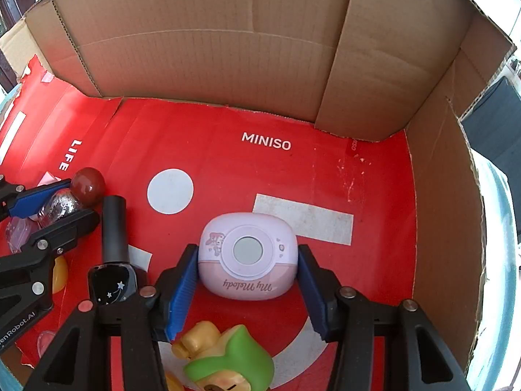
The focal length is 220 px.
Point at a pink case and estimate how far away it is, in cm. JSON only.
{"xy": [257, 268], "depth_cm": 9.5}
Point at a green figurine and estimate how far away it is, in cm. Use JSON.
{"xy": [228, 364], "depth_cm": 7.1}
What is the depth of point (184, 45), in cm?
11.9
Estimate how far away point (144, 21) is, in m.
0.102
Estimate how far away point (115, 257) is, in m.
0.104
